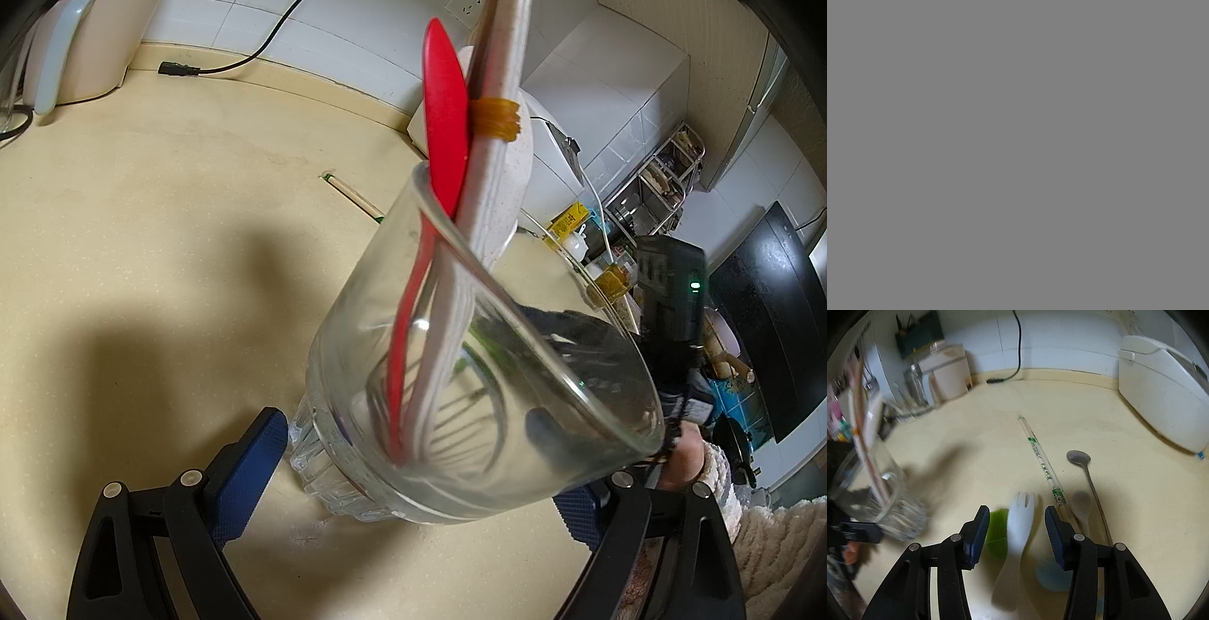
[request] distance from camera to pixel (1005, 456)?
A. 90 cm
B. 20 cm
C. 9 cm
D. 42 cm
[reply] B
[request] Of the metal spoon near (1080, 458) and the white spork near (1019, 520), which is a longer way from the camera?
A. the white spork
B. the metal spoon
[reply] B
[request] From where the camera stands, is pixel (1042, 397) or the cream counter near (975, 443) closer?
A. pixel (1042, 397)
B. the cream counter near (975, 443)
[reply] B
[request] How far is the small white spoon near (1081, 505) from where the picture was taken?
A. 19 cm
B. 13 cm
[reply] B
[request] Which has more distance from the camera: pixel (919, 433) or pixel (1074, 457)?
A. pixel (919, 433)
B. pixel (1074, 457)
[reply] A
